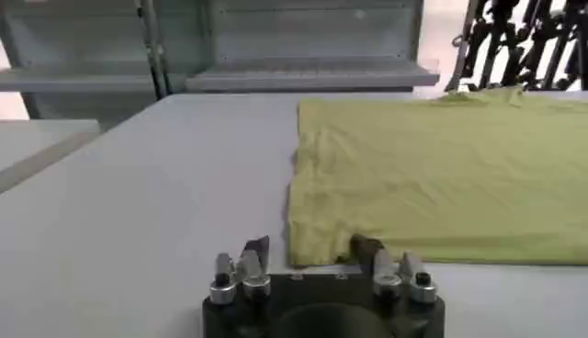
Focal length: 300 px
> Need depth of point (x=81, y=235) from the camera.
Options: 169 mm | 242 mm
242 mm
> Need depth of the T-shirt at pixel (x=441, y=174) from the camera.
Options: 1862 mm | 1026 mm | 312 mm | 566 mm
312 mm
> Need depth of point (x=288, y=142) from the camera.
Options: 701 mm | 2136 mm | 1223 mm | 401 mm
401 mm
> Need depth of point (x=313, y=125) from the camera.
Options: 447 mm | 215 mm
447 mm
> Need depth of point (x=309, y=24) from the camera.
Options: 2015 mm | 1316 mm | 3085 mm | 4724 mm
1316 mm
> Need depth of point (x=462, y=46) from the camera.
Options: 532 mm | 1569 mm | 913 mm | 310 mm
913 mm
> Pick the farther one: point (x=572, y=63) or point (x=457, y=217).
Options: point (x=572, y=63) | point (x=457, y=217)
point (x=572, y=63)
